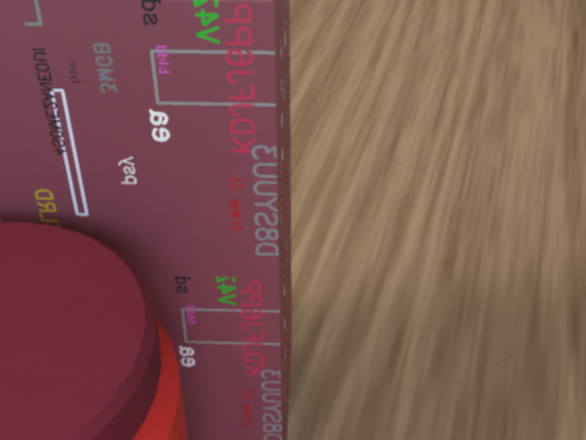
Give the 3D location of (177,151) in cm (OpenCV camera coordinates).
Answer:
(-2.7, -1.6, 19.9)

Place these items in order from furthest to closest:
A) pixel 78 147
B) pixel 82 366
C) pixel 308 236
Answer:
pixel 308 236
pixel 78 147
pixel 82 366

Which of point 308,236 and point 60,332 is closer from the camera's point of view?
point 60,332

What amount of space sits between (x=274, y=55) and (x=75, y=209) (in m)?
0.066

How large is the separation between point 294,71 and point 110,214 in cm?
33.5

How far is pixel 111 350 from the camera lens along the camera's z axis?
17.0cm

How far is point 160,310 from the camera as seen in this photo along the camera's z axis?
0.762 ft

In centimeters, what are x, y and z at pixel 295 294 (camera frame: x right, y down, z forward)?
(0.1, 3.3, 37.6)

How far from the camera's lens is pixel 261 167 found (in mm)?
201

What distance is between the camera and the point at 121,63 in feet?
0.608

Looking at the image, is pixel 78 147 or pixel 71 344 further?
pixel 78 147

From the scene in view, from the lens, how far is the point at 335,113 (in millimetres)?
493

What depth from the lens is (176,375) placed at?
0.190 m

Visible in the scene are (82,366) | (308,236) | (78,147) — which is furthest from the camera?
(308,236)

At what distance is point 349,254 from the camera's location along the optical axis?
39.7 cm

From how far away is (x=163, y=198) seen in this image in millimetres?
208

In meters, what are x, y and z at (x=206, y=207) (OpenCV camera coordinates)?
(-0.021, -0.003, 0.209)

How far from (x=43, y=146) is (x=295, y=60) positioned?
0.358 meters

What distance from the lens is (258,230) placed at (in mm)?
213

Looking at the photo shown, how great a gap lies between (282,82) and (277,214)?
3.6 cm

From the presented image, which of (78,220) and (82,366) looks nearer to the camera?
(82,366)

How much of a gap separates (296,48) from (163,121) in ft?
1.223

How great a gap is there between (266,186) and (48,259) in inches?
2.09
